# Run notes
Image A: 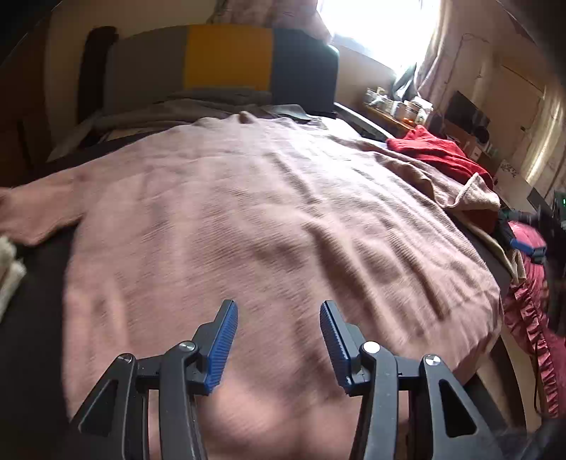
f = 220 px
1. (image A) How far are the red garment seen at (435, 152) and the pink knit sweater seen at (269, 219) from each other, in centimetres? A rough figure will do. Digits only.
48
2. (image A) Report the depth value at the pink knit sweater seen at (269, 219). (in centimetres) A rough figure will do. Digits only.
21
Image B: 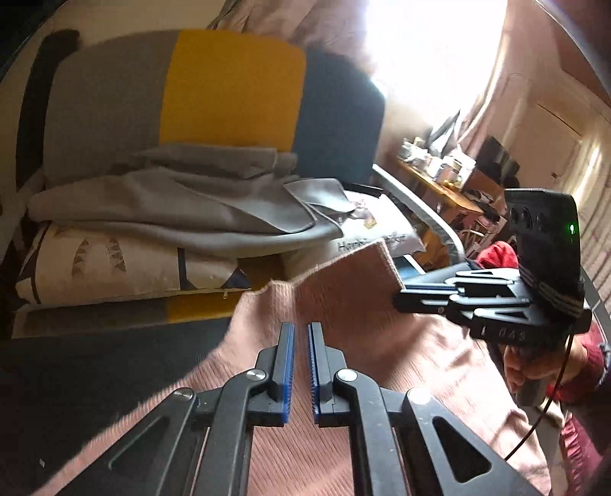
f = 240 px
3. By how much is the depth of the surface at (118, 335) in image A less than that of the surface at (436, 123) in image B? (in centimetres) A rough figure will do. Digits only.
100
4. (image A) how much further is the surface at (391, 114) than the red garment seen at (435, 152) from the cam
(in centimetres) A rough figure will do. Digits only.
70
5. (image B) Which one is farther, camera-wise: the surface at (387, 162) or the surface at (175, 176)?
surface at (387, 162)
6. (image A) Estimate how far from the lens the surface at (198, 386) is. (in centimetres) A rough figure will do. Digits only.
6
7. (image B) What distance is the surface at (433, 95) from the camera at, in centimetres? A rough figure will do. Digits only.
97
